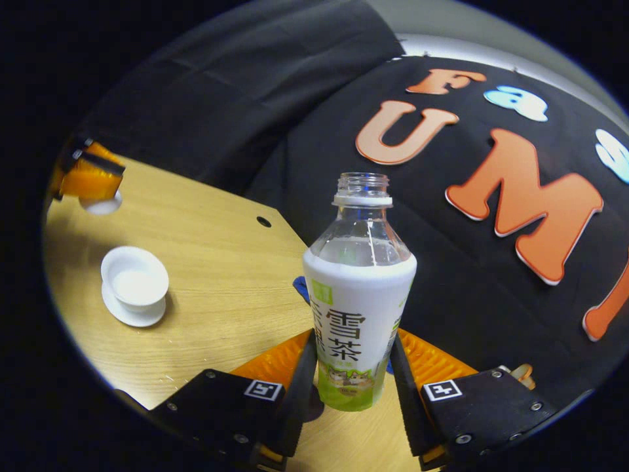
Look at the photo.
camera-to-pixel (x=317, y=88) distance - 77.1 centimetres
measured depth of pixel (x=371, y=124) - 63.3 centimetres
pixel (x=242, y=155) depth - 83.1 centimetres
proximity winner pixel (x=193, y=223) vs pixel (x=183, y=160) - Pixel (x=193, y=223)
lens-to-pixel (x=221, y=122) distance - 67.9 centimetres
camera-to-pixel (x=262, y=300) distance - 34.2 centimetres
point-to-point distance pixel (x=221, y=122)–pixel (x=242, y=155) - 20.6 centimetres
